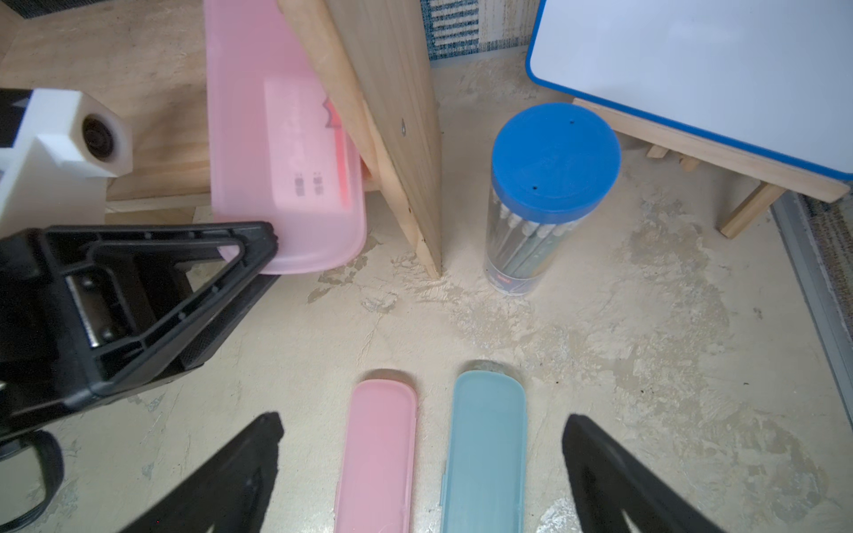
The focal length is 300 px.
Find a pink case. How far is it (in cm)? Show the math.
Location: (374, 485)
Opposite edges: (344, 454), (413, 460)
Apparent size = √((413 − 344)² + (460 − 454)²) = 69 px
Real size ≈ 7.7 cm
Depth = focal length × real size ÷ apparent size = 300 × 7.7 ÷ 69 = 33.5 cm
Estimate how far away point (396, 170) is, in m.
0.165
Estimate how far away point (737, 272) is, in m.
0.318
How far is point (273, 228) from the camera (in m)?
0.157
